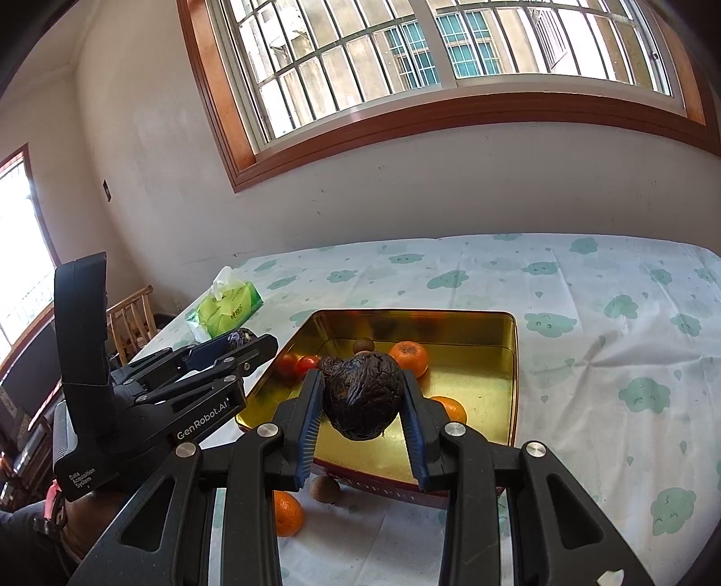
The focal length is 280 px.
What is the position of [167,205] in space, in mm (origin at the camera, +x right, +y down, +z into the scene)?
(-1018, -536, 1143)

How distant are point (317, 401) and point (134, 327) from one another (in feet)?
4.824

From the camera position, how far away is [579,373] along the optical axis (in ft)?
0.652

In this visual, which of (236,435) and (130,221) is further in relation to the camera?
(130,221)

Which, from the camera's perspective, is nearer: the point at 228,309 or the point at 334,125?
the point at 228,309

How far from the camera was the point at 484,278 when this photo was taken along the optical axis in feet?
1.263

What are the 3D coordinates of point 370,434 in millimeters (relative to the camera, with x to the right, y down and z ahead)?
(4, 49, 99)

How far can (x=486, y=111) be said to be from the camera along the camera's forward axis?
425 mm

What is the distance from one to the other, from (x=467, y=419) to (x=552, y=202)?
0.533 m

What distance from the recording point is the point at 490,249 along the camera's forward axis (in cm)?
44.7

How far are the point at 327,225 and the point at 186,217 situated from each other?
2.757 ft

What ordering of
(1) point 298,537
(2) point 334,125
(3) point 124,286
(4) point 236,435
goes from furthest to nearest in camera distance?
1. (3) point 124,286
2. (2) point 334,125
3. (4) point 236,435
4. (1) point 298,537

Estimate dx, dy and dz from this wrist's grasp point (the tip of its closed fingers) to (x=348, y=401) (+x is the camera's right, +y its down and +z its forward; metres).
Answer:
(-0.005, -0.002, -0.032)

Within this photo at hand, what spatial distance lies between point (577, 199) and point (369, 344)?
0.556 m

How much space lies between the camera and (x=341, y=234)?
2.613 ft

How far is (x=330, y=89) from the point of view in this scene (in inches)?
28.48

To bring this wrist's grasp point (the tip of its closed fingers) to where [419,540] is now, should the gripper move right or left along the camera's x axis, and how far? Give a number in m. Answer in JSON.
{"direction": "right", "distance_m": 0.042}

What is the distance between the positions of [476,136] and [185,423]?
0.653 m

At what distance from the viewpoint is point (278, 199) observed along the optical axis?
82.1cm

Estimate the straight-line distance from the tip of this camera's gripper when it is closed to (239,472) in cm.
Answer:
8.0

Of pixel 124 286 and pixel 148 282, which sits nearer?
pixel 148 282

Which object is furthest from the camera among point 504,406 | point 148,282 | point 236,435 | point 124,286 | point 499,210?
point 124,286

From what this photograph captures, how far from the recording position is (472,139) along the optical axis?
0.484m

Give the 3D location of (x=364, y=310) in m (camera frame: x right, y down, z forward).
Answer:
(0.005, 0.005, 0.318)

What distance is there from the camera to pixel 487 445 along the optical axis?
0.212ft

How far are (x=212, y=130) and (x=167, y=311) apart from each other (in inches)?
76.17

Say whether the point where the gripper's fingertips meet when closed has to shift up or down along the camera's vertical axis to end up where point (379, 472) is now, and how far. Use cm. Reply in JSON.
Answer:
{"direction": "down", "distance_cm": 10.1}
